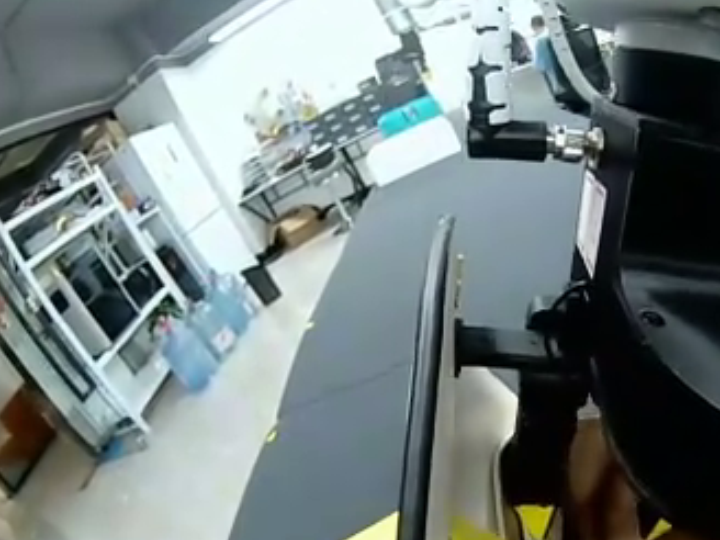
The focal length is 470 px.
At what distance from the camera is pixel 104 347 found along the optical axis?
123.78 inches

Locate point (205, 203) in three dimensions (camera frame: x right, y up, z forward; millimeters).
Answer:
(-1734, 789, 4998)

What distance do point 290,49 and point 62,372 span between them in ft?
14.743

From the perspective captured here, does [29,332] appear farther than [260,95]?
No

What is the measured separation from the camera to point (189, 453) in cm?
252.5

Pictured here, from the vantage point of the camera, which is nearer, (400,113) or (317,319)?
(317,319)

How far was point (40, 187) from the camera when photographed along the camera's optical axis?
325.6 centimetres

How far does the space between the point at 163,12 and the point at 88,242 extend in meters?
3.345

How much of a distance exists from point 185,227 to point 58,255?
1439 mm

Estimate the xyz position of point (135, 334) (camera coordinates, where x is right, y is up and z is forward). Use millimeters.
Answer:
(-1967, -478, 3684)

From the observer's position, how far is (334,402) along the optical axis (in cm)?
54.4

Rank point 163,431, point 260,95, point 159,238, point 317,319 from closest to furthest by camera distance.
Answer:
1. point 317,319
2. point 163,431
3. point 159,238
4. point 260,95

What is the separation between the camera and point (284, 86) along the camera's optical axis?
5585mm

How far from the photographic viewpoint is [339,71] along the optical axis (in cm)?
535.1

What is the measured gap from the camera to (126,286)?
3755 mm

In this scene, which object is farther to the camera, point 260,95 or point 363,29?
point 260,95

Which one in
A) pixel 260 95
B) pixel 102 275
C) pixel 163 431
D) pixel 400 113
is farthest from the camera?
pixel 260 95

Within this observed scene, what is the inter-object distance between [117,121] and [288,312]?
378.3cm

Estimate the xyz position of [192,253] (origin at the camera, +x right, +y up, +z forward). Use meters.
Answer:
(-1.635, 0.205, 4.340)

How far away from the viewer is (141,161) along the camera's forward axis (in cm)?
428.1

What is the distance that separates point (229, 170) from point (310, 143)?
1.054 meters

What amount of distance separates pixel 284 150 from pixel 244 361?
126.17 inches

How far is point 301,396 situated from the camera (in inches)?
23.61
